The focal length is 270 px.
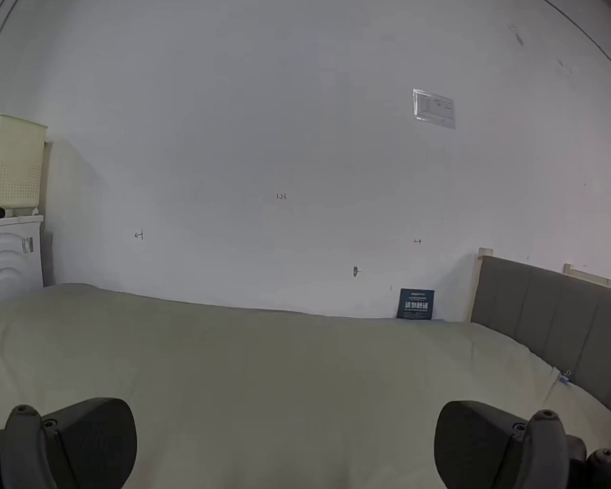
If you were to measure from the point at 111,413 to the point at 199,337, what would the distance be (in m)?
0.734

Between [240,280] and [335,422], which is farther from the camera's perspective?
[240,280]

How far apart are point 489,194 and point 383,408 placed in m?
1.145

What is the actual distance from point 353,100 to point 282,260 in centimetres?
75.9

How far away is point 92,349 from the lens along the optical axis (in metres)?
0.514

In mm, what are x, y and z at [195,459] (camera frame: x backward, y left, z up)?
(-291, 161, -316)

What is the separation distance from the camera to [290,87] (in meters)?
1.054

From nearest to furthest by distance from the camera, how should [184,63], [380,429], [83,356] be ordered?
[380,429] < [83,356] < [184,63]

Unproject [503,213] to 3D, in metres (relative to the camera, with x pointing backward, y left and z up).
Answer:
(-1.127, -0.991, 0.176)

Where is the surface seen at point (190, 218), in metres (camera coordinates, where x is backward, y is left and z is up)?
(-1.081, 0.485, 0.116)

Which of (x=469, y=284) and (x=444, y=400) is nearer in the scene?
(x=444, y=400)

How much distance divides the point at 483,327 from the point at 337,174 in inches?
34.38

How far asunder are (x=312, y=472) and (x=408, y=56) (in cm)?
153.6

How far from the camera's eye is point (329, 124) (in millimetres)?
1074

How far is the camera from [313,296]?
1.124 m

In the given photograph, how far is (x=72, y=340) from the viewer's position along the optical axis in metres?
0.526

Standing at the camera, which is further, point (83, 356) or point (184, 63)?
point (184, 63)

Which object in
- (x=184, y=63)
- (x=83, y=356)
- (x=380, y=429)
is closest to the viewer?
(x=380, y=429)

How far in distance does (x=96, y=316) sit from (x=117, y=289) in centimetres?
41.6

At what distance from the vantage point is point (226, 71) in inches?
40.77

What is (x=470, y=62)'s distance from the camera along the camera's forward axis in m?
1.060

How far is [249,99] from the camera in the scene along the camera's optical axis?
1.052 meters

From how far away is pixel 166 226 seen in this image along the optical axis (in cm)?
107.9
